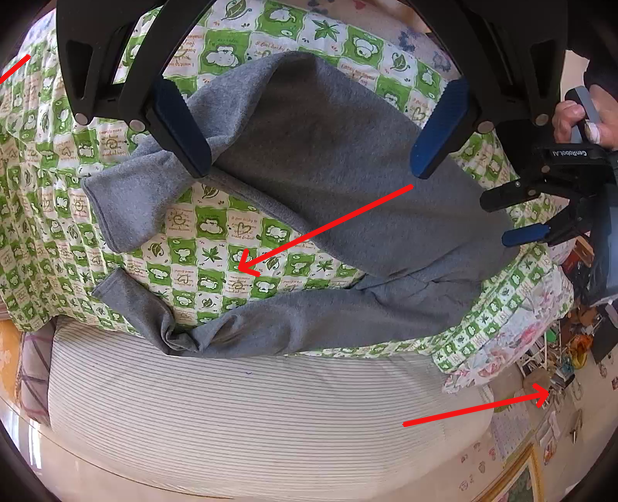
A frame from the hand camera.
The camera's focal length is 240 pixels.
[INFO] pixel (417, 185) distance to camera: 24.5 centimeters
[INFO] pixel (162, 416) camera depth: 33.1 centimeters
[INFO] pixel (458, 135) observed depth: 6.8 centimeters
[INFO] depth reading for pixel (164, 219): 23.3 centimeters
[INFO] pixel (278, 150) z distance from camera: 20.1 centimeters
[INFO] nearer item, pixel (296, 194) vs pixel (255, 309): Pixel (296, 194)
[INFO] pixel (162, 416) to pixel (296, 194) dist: 51.7 centimeters
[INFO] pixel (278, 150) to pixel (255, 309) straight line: 23.5 centimeters
